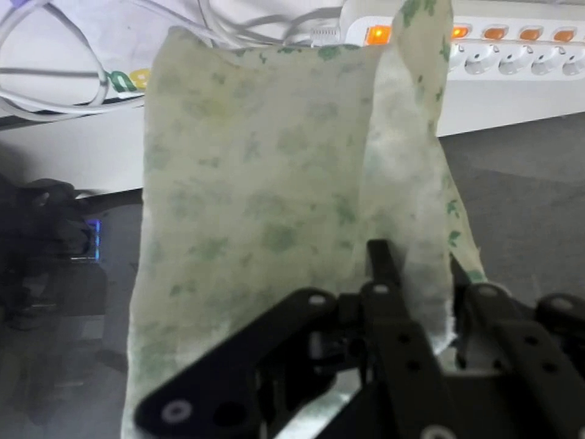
the spot at pixel 147,117 depth ... 19.2 cm
lens-to-spot at pixel 359,163 distance ... 18.5 cm
the power strip at 537,41 depth value ... 46.5 cm
measured depth of the towel at 254,159 ... 18.8 cm
